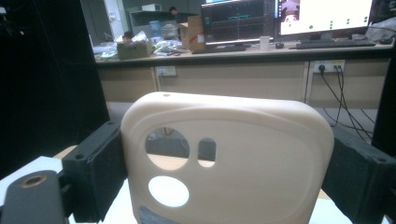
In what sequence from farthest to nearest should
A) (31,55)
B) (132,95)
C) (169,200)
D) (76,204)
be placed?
(132,95) > (31,55) > (169,200) > (76,204)

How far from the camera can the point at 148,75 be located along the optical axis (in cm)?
178.4

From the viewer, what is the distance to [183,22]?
6.415 ft

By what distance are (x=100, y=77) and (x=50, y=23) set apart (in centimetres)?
74.6

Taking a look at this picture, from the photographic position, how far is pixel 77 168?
0.205 ft

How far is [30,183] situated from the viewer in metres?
0.059

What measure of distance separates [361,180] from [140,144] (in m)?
0.079

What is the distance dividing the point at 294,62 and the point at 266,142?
1.501 m

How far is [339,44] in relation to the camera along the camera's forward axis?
132.8 centimetres

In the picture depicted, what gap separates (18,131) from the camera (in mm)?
1157

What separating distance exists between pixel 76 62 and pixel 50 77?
0.206 m

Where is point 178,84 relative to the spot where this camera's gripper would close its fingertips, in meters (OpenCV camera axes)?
(-0.173, -0.244, 1.631)

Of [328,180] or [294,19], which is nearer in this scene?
[328,180]

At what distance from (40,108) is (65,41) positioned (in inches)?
18.24

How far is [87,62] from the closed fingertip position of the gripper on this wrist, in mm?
1460

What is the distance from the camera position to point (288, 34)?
1.651 m

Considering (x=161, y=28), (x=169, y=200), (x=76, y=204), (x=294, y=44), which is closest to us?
(x=76, y=204)

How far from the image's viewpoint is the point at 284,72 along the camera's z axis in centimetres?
143.5

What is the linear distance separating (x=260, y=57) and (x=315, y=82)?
40.1 centimetres

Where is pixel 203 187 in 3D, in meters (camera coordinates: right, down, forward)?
(0.002, 0.031, 0.082)

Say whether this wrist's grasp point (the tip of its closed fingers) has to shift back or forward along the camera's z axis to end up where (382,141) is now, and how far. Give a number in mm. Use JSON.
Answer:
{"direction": "forward", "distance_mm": 982}

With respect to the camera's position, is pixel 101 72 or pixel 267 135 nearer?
pixel 267 135

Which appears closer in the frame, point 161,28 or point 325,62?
point 325,62

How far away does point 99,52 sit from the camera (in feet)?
6.683

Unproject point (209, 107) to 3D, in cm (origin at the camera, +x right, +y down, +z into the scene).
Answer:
(0.4, -0.2, 7.3)

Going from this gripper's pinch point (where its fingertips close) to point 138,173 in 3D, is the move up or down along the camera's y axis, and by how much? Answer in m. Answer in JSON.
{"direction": "down", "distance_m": 0.019}

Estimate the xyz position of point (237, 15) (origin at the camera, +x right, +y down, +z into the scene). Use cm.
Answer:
(33.8, -82.6, 172.4)
